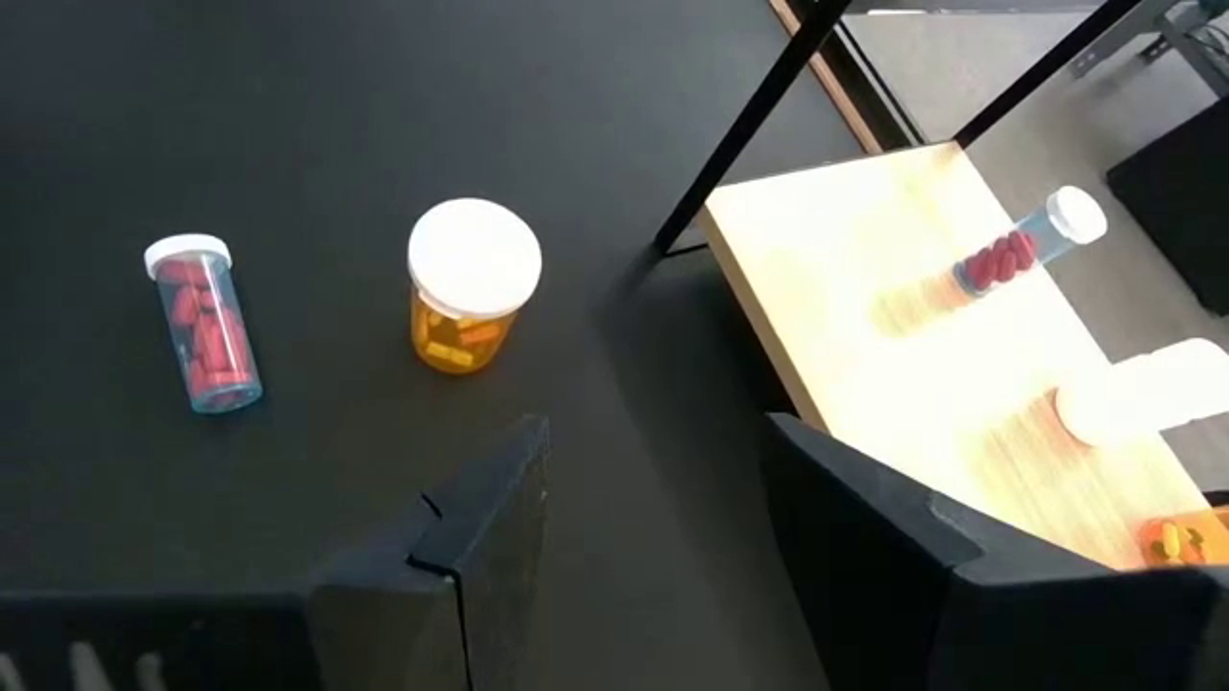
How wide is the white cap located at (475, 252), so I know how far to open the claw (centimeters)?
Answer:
4.4 cm
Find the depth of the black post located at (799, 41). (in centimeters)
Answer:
21.3 cm
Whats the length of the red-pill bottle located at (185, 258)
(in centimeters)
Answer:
6.6 cm
